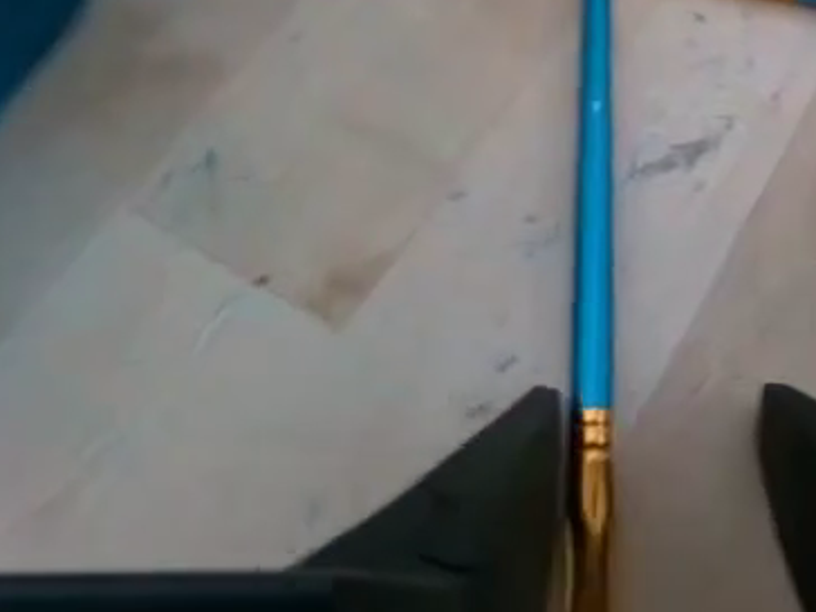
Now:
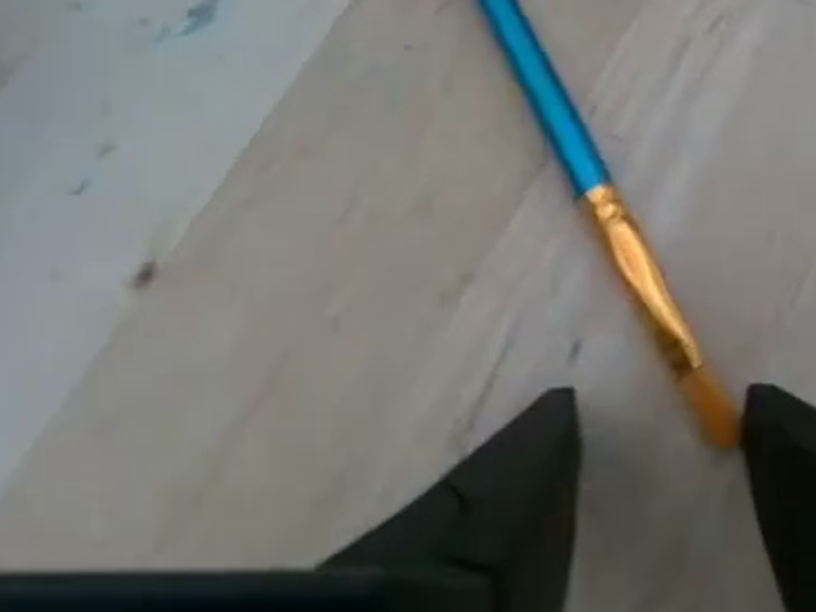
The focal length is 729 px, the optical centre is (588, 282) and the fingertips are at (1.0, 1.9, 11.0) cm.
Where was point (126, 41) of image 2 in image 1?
[511, 239]
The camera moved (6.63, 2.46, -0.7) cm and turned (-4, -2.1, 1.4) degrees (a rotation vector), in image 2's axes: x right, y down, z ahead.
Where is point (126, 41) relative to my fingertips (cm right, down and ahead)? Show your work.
Match in image 1: (511, 239)
Lens distortion: small
Without the rotation = (511, 239) rotated by (4, 2.1, -1.4) degrees = (536, 189)
Disparity in x = 536 - 126 = 410 px
Pixels from centre = 536 - 588 = -52 px
Depth = (focal length * move right - pixels from centre * move ahead) / disparity = (729 * 6.63 - (-52) * (-0.7)) / 410 = (4833.27 - 36.4) / 410 = 4796.87 / 410 = 11.7 cm
Right of the camera = (x - centre x) * depth / focal length = (126 - 588) * 11.7 / 729 = -7.4 cm
Down from the camera = (y - centre y) * depth / focal length = (41 - 282) * 11.7 / 729 = -3.9 cm
Offset = (right, down, depth) - fingertips = (-7.4, -3.9, 11.7) - (1.0, 1.9, 11.0) = (-8.4, -5.8, 0.7) cm
Between the fingers? no
